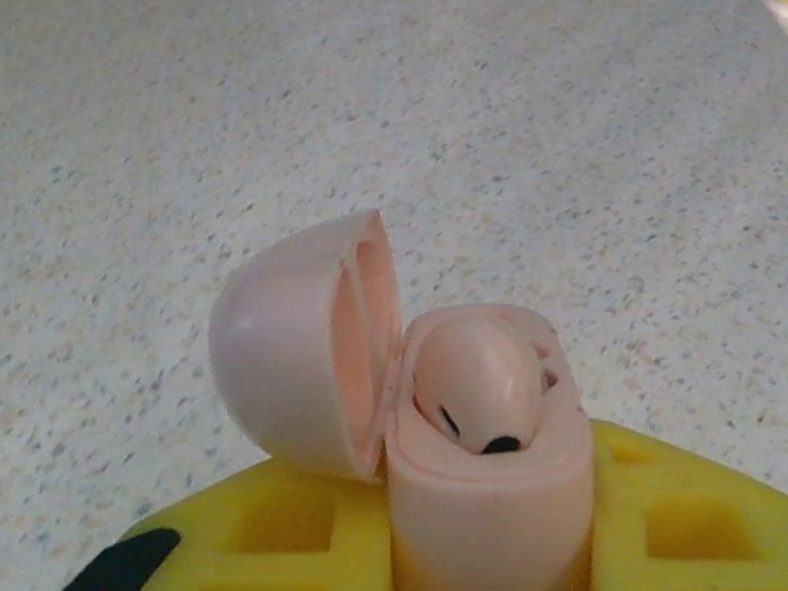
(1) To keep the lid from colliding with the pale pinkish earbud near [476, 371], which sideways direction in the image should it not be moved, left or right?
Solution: Right.
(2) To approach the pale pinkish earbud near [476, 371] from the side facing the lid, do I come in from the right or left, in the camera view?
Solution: Left.
